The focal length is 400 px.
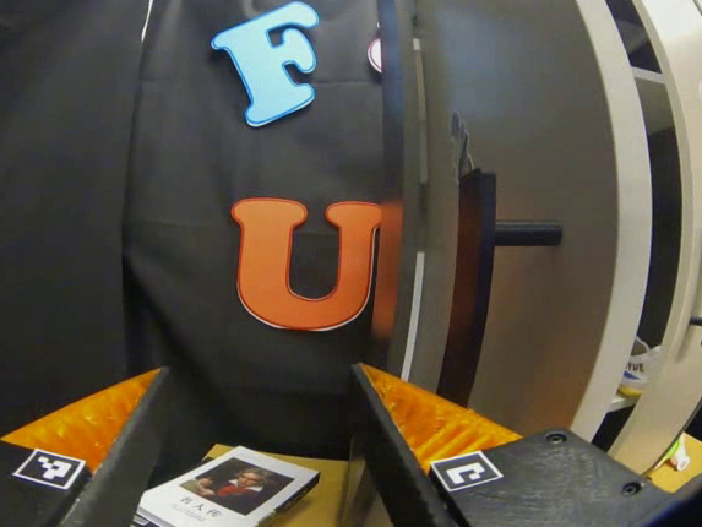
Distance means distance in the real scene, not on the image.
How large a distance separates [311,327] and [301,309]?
46mm

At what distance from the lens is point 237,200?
0.754 m

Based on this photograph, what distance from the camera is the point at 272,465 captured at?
597 millimetres

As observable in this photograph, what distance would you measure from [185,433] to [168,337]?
296mm

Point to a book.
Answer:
[230, 498]

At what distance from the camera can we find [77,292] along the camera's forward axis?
60.1 cm

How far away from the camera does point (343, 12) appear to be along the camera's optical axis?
737mm

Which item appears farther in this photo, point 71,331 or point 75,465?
point 71,331

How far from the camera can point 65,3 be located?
1.351 feet

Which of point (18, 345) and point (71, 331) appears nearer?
point (18, 345)

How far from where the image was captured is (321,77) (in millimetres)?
754

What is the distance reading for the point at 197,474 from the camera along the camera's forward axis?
0.509 meters

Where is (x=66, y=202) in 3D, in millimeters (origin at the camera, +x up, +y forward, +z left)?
(105, 552, 499)

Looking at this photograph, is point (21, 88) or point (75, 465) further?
point (21, 88)

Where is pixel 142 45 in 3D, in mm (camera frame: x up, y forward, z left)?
(571, 684, 475)

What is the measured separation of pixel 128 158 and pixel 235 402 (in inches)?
25.59

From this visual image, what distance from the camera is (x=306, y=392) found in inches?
30.56

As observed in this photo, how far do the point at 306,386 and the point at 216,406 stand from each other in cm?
21.8
